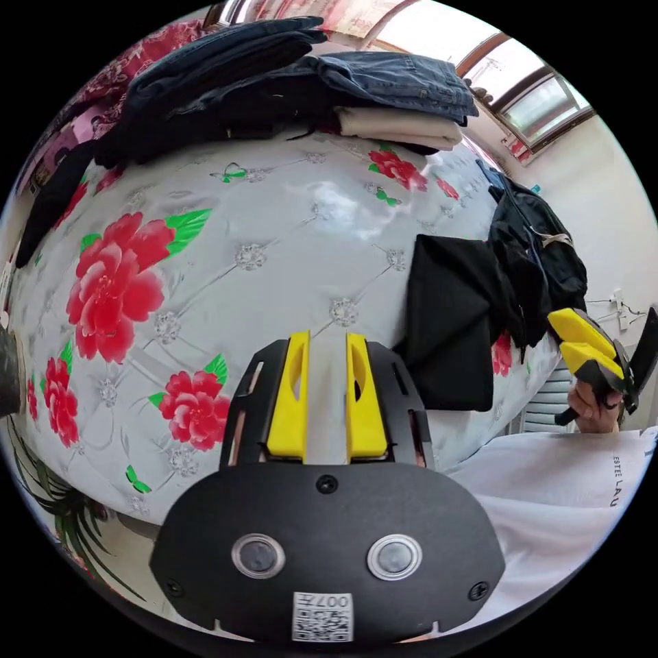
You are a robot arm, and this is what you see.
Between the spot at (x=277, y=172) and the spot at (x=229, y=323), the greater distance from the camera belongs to the spot at (x=277, y=172).
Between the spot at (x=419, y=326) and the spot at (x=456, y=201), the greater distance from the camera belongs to the spot at (x=456, y=201).
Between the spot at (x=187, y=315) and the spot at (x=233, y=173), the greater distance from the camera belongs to the spot at (x=233, y=173).
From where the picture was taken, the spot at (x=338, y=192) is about 25.5 cm away.
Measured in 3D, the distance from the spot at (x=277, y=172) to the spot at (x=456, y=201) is 44.9 cm.
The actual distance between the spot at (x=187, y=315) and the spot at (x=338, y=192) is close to 27.4 cm.
